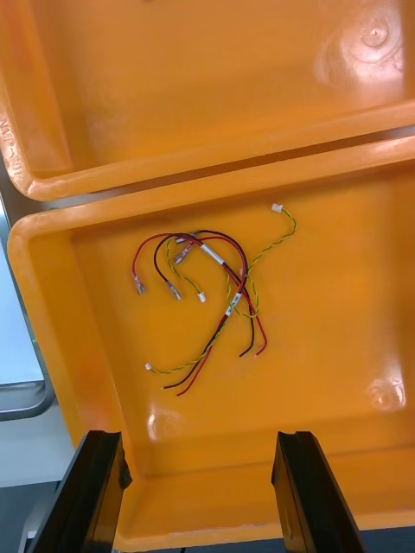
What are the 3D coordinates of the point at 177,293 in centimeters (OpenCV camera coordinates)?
(-2.0, 1.5, 30.6)

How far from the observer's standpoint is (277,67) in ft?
0.859

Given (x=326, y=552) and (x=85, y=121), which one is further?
(x=85, y=121)

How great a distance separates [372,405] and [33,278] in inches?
12.70

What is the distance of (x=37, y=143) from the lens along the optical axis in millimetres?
241

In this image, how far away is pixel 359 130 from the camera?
211 millimetres

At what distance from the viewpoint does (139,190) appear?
23.8cm

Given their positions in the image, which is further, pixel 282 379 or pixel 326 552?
pixel 282 379

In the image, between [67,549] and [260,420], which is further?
[260,420]

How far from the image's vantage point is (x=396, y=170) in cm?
27.4

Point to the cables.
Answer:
[234,302]

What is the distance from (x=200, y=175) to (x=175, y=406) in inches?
8.92

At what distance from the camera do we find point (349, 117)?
21.0 centimetres

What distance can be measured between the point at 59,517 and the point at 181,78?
285 millimetres

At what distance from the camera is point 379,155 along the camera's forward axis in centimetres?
21.4

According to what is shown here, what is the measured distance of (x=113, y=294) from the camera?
1.026ft

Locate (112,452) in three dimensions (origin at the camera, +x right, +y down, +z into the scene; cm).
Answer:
(-2.4, 4.8, 9.2)

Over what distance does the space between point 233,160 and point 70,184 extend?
0.356ft
